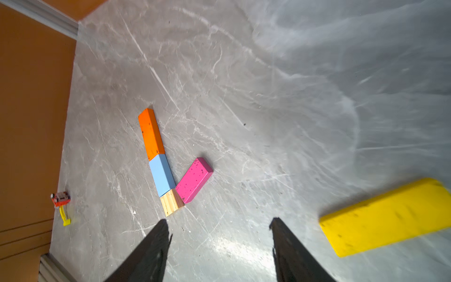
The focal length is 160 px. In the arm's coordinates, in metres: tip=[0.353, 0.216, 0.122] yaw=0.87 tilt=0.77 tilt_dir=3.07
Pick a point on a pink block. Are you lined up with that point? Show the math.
Pink block: at (193, 180)
Spot straight below the gripper: (267, 194)
Error right in the picture ≈ -0.098 m
Error up in the picture ≈ 0.011 m
Picture right, in the arm's axes = (cos(yaw), sin(yaw)) = (cos(0.87), sin(0.87)) = (0.645, 0.764)
Picture up, in the arm's axes = (-sin(yaw), cos(yaw)) = (-0.764, 0.645)
Move = error right × picture right + error up × picture up = -0.098 × (0.645, 0.764) + 0.011 × (-0.764, 0.645) = (-0.072, -0.068) m
Target = tip + move = (0.353, 0.216) + (-0.072, -0.068) = (0.281, 0.148) m
Length of the move = √((-0.072)² + (-0.068)²) = 0.099 m
Lined up (within 0.02 m)? 0.099 ≥ 0.02, so no
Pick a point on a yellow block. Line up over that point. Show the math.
Yellow block: at (388, 217)
Spot straight below the gripper: (267, 194)
Error right in the picture ≈ 0.101 m
Error up in the picture ≈ -0.005 m
Picture right, in the arm's axes = (cos(yaw), sin(yaw)) = (cos(0.87), sin(0.87)) = (0.645, 0.764)
Picture up, in the arm's axes = (-sin(yaw), cos(yaw)) = (-0.764, 0.645)
Move = error right × picture right + error up × picture up = 0.101 × (0.645, 0.764) + (-0.005) × (-0.764, 0.645) = (0.069, 0.074) m
Target = tip + move = (0.353, 0.216) + (0.069, 0.074) = (0.422, 0.290) m
Length of the move = √(0.069² + 0.074²) = 0.101 m
Already lined up (within 0.02 m)? 0.101 ≥ 0.02, so no
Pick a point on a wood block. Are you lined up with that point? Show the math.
Wood block: at (172, 202)
Spot straight below the gripper: (267, 194)
Error right in the picture ≈ -0.142 m
Error up in the picture ≈ -0.023 m
Picture right, in the arm's axes = (cos(yaw), sin(yaw)) = (cos(0.87), sin(0.87)) = (0.645, 0.764)
Picture up, in the arm's axes = (-sin(yaw), cos(yaw)) = (-0.764, 0.645)
Move = error right × picture right + error up × picture up = -0.142 × (0.645, 0.764) + (-0.023) × (-0.764, 0.645) = (-0.074, -0.123) m
Target = tip + move = (0.353, 0.216) + (-0.074, -0.123) = (0.279, 0.093) m
Length of the move = √((-0.074)² + (-0.123)²) = 0.144 m
Lined up (within 0.02 m)? 0.144 ≥ 0.02, so no
